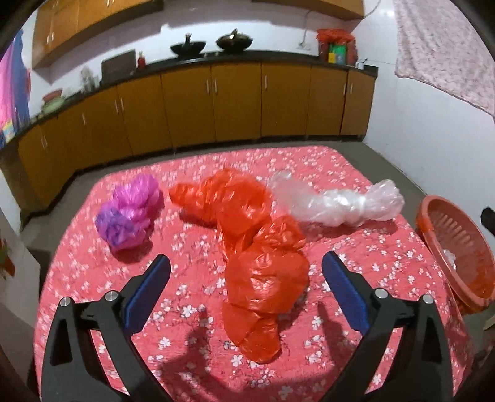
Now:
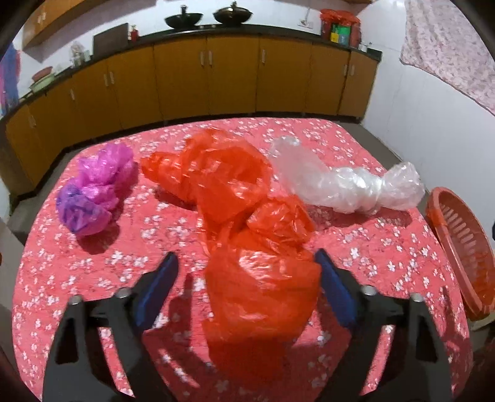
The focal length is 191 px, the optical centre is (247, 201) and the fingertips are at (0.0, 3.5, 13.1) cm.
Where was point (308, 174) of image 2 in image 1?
[300, 198]
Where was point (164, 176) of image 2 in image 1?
[190, 203]
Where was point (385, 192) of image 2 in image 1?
[367, 207]
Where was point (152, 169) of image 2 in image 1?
[180, 197]
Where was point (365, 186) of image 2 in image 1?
[347, 204]
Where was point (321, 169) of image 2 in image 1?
[311, 193]
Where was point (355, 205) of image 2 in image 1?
[340, 220]
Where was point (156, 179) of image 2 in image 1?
[182, 205]
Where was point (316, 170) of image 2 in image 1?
[306, 195]
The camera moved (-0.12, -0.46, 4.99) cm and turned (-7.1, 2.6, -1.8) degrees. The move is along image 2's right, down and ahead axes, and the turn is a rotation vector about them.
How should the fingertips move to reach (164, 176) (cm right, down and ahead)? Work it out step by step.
Match in image 1: (190, 203)
Lens distortion: too large to triangulate
Depth ≈ 15.5 cm
Right of the camera ≈ -7.2 cm
Down from the camera ≈ -2.2 cm
Offset = (right, down, depth) − fingertips = (-7.2, -2.2, 15.5) − (0.0, 3.5, 13.1) = (-7.2, -5.7, 2.4) cm
Would closing now pinch that exact spot? no
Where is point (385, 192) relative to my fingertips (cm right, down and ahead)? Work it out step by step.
Match in image 1: (367, 207)
Lens distortion: too large to triangulate
Depth ≈ 15.3 cm
Right of the camera ≈ 13.7 cm
Down from the camera ≈ -0.9 cm
Offset = (right, down, depth) − fingertips = (13.7, -0.9, 15.3) − (0.0, 3.5, 13.1) = (13.7, -4.4, 2.2) cm
Would closing now pinch that exact spot? no
